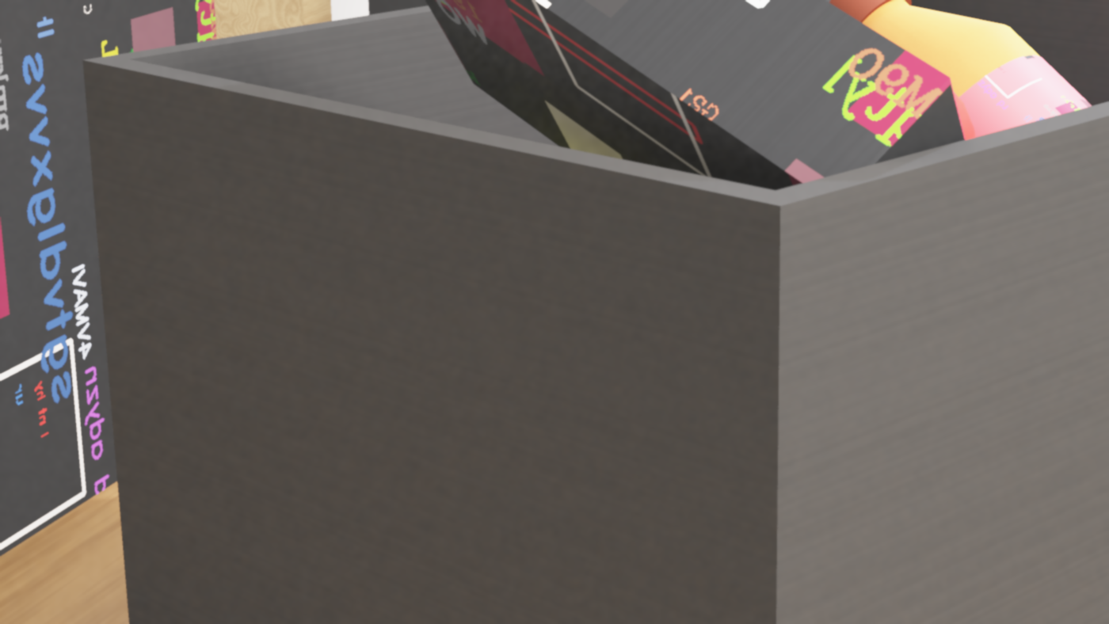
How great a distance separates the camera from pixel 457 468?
1.763 feet

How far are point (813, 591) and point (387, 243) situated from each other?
0.457 feet

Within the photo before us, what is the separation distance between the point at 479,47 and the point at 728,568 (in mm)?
191

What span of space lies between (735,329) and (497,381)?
81mm

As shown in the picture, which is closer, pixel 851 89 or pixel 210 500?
pixel 851 89

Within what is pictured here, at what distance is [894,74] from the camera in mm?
485

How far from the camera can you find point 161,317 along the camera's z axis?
62.2 cm

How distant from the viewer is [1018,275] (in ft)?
1.663

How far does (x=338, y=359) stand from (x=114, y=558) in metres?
0.311

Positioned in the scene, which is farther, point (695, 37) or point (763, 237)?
point (695, 37)

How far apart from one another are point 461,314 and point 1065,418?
14.9cm

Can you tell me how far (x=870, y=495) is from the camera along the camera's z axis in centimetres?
48.3

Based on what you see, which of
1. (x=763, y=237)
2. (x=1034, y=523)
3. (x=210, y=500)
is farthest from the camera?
(x=210, y=500)

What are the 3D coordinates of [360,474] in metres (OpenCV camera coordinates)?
(-0.050, 0.042, 0.568)

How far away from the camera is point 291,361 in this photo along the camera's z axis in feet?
1.901

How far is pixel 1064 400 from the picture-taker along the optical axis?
532 millimetres

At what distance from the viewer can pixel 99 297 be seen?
1.426 m

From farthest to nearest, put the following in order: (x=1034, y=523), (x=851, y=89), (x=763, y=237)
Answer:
(x=1034, y=523), (x=851, y=89), (x=763, y=237)

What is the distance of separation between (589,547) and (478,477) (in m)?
0.039

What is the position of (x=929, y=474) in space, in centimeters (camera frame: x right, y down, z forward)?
(8.5, 3.7, 49.8)

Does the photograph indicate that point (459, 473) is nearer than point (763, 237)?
No

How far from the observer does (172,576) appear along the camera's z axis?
64.8 cm

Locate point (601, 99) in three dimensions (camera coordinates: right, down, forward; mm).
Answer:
(12, -53, 550)
